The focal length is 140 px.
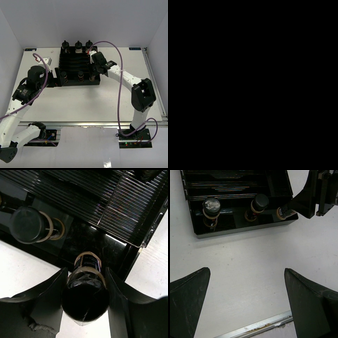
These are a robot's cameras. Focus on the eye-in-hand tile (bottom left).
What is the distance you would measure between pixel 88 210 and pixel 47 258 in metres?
0.104

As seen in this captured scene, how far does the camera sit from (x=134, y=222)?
0.725 ft

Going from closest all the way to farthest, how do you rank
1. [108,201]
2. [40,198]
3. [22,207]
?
[22,207] → [108,201] → [40,198]

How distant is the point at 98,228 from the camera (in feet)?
0.806

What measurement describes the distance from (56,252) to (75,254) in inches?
1.40

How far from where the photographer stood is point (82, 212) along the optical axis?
0.725 feet

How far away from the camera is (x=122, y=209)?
22.4cm

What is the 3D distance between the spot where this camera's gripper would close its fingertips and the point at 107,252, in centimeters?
11.4

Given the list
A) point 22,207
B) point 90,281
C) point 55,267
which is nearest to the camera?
point 90,281

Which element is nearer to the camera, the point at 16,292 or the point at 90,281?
the point at 90,281

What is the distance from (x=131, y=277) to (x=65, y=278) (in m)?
0.171

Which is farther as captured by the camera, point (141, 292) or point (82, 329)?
point (82, 329)

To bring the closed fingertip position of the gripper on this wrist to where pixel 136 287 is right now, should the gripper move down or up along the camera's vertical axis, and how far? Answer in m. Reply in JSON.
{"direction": "down", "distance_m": 0.047}

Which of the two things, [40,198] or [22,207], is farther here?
[40,198]

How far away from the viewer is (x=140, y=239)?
20.3 centimetres

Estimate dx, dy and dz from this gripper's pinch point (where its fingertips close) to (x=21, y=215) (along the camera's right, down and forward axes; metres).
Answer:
(-0.071, -0.061, 0.003)

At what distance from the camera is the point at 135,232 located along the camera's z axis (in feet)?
0.698

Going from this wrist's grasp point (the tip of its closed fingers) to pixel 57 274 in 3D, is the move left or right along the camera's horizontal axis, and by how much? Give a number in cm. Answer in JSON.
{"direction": "left", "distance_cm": 2.6}

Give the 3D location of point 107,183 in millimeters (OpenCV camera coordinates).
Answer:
(38, -113, 219)

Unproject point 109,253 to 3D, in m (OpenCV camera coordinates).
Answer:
(0.048, 0.000, 0.253)

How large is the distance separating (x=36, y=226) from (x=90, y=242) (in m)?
0.120

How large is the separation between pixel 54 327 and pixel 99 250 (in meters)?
0.176

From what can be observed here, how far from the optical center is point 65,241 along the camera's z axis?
0.851ft

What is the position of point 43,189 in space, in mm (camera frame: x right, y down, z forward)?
(-67, -106, 231)

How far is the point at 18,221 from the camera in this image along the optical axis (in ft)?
0.504

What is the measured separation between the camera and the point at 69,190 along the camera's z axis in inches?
9.00

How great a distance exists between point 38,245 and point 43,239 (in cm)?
9.6
